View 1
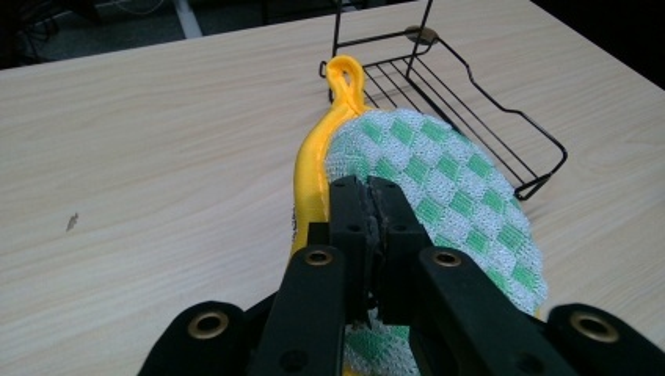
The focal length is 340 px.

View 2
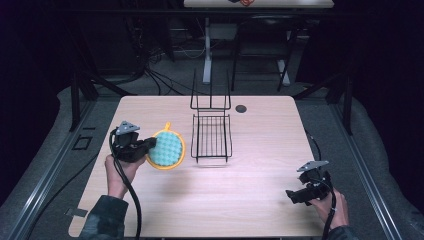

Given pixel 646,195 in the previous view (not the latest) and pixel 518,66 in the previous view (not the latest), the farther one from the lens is pixel 518,66 in the previous view (not the latest).
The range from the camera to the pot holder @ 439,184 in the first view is 146 mm.
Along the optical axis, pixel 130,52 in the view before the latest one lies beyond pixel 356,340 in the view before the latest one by 298 mm.
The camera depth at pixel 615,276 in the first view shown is 284 mm.
